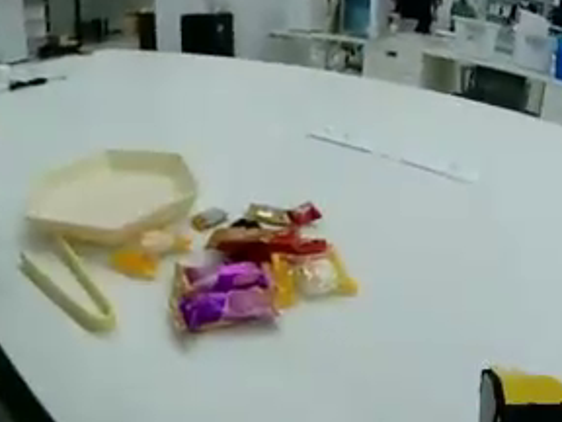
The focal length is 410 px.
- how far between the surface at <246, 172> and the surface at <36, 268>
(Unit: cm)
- 31.6 centimeters
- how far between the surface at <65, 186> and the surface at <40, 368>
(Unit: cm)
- 30.2 centimeters
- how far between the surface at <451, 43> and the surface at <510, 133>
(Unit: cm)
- 176.8 centimeters
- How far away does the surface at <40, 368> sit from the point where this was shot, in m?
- I'd estimate 0.252 meters.
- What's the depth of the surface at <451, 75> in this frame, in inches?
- About 112.6 inches from the camera.
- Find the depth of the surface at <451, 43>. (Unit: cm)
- Depth: 227.3 centimeters.
